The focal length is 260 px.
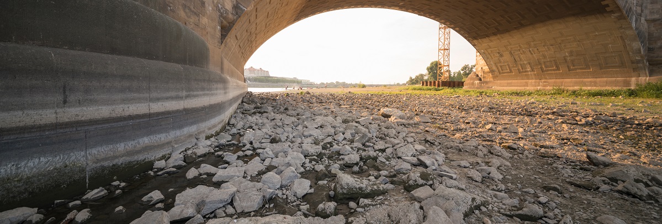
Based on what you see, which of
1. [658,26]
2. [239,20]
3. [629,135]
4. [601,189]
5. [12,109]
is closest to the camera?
[12,109]

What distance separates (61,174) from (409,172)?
326 centimetres

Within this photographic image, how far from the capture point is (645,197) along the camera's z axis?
7.34ft

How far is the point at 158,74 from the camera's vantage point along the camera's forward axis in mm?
3229

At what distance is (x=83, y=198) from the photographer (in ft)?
7.52

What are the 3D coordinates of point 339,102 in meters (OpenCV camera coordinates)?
(0.38, -0.40, 10.93)

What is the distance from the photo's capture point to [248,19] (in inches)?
296

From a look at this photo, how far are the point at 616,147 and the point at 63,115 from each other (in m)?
7.11

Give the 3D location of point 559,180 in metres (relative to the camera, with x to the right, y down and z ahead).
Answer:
(2.48, 0.74, 2.79)

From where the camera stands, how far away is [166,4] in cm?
401

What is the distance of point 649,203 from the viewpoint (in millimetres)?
2193

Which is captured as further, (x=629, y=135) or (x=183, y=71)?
(x=629, y=135)

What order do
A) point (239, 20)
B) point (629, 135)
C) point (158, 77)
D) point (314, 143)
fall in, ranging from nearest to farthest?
1. point (158, 77)
2. point (314, 143)
3. point (629, 135)
4. point (239, 20)

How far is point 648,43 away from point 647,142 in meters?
14.4

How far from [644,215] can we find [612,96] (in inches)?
647

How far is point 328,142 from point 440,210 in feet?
7.84

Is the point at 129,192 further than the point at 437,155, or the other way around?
the point at 437,155

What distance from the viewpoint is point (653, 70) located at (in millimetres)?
13445

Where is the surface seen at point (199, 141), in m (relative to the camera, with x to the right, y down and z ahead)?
(-2.01, 0.45, 3.92)

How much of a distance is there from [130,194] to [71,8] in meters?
1.85

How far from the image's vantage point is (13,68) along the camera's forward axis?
6.71 feet

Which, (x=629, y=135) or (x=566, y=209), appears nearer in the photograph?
(x=566, y=209)

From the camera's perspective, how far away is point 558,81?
671 inches
